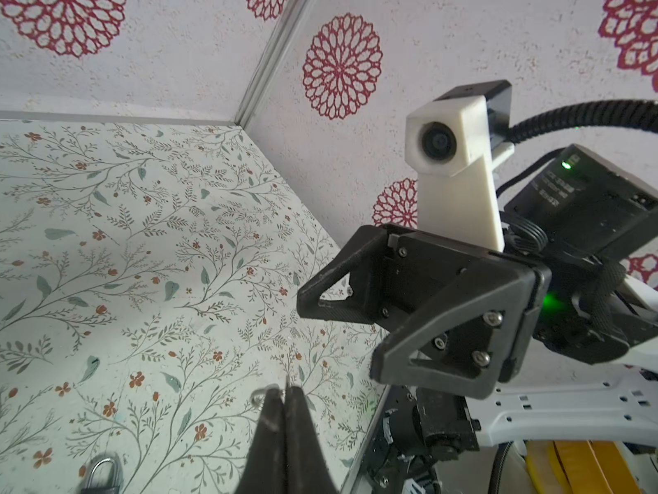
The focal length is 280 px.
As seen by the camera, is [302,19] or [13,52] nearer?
[13,52]

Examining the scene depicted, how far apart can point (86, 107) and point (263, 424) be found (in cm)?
67.6

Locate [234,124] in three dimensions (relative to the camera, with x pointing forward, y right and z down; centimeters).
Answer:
(80.1, -29.1, -34.9)

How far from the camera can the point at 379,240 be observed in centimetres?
19.5

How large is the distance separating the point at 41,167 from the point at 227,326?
358mm

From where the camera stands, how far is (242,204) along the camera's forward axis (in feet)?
1.957

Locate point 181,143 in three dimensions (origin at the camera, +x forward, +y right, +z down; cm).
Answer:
(57.5, -33.5, -21.7)

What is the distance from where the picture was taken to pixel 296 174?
81.7 cm

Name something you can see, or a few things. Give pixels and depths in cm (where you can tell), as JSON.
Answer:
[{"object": "padlock", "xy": [101, 472], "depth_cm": 23.8}, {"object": "ring", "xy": [258, 394]}]

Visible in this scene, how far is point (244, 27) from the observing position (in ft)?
2.021

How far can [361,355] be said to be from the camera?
0.572 metres

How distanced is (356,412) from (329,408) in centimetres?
6.0

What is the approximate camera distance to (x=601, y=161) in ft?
0.632

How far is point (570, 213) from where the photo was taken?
0.646 feet

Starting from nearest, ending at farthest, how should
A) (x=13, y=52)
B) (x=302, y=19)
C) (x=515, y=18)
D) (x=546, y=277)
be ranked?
(x=546, y=277) < (x=13, y=52) < (x=515, y=18) < (x=302, y=19)

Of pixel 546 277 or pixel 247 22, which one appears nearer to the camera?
pixel 546 277

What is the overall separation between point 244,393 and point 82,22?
1.981 feet

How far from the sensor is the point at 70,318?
283 millimetres
